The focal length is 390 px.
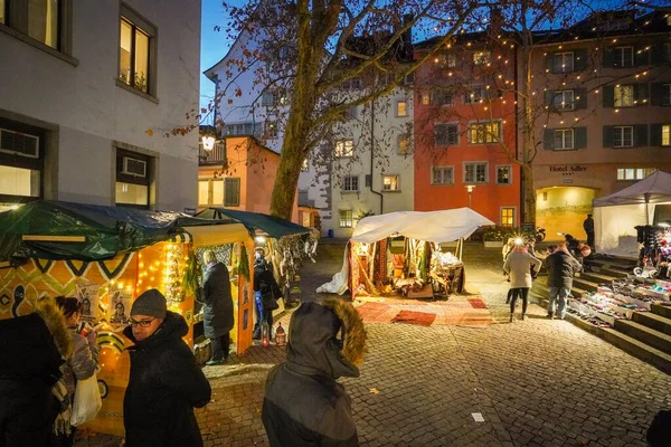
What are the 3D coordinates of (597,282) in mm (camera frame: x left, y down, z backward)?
(-8138, 1822, -12203)

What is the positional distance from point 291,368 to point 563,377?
6.13 metres

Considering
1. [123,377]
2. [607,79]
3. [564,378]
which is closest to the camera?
[123,377]

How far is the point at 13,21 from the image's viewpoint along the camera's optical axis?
6.94 m

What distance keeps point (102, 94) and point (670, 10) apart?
12359mm

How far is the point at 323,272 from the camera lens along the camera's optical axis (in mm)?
19781

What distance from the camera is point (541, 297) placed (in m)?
12.8

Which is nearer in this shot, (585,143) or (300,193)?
(585,143)

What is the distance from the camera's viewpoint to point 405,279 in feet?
46.3

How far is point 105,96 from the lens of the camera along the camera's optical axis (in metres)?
8.69

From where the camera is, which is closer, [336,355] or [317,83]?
[336,355]

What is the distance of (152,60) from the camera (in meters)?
10.2

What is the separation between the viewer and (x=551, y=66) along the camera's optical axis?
27641 mm

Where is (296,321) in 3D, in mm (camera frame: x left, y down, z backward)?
(206, 523, -2104)

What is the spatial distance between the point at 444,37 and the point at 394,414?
9.07 metres

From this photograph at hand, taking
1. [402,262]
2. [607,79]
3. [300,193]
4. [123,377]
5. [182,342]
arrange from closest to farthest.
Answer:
[182,342]
[123,377]
[402,262]
[607,79]
[300,193]

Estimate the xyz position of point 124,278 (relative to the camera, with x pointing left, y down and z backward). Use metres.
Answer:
(2.56, 0.67, -4.77)

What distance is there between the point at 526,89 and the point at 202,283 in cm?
2229

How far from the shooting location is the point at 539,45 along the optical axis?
26.1 meters

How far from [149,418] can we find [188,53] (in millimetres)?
11274

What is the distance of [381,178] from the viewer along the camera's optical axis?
32812mm

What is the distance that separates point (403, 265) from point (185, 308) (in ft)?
33.9

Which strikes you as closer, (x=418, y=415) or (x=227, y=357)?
(x=418, y=415)
